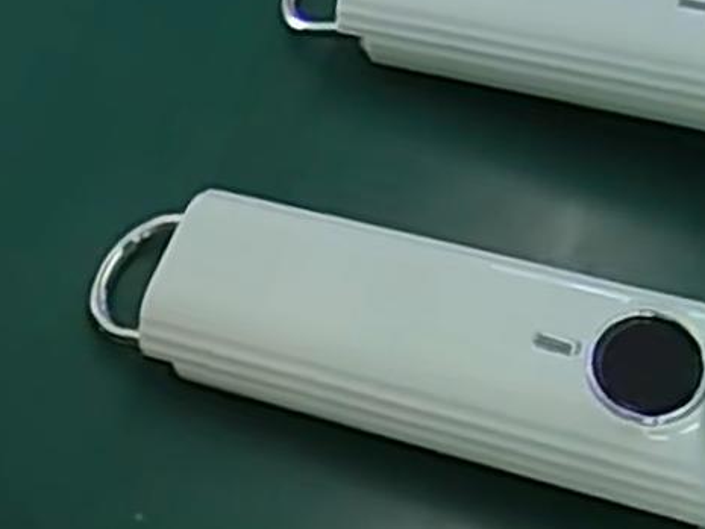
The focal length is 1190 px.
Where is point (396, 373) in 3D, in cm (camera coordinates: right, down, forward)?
(0.9, 2.1, 23.2)

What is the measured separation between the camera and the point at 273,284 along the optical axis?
0.249 metres

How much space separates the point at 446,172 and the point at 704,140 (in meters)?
0.068

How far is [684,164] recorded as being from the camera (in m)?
0.284

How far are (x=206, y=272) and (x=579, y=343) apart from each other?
7.9 centimetres

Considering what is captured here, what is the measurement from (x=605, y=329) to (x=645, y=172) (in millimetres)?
75

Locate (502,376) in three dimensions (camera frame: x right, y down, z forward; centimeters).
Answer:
(2.9, 2.1, 22.9)

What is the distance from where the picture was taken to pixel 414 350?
0.767 ft

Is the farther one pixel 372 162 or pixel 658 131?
pixel 372 162

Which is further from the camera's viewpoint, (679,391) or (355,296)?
(355,296)

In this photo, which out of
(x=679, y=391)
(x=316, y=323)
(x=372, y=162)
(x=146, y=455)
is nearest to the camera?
(x=679, y=391)

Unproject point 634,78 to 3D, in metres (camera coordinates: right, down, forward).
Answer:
(0.065, -0.043, 0.268)

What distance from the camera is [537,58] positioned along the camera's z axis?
273mm

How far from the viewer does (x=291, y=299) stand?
0.807ft

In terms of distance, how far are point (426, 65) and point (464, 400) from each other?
98 mm

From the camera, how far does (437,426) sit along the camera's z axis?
9.19 inches

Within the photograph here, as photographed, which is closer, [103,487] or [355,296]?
[355,296]

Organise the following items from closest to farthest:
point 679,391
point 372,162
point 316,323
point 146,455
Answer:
point 679,391
point 316,323
point 146,455
point 372,162

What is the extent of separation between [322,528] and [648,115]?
0.123 m

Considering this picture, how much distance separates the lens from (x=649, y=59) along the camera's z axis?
26.3cm

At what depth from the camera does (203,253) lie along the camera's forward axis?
0.257 metres

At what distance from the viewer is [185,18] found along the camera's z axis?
1.092ft

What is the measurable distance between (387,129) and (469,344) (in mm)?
94
